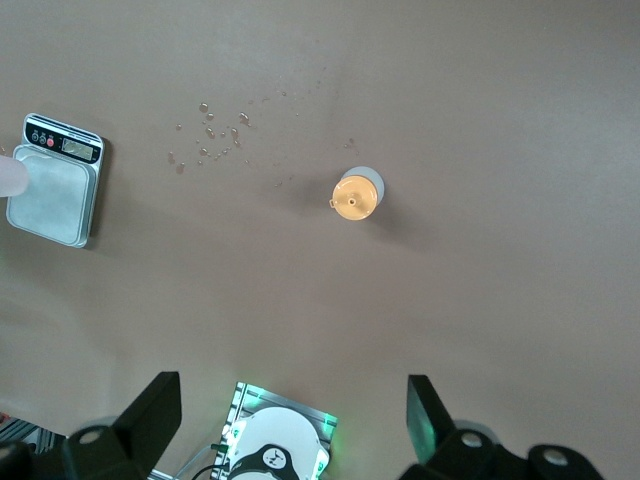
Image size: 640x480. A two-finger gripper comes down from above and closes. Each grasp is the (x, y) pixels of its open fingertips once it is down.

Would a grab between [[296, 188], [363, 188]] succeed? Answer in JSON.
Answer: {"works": false, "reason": "finger_hits_object"}

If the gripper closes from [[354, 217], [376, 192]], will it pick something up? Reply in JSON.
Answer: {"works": false, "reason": "too_narrow"}

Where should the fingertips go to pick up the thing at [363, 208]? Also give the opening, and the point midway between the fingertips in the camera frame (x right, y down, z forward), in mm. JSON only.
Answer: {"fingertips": [[331, 179], [380, 213]], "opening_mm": 74, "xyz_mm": [42, -56, 479]}

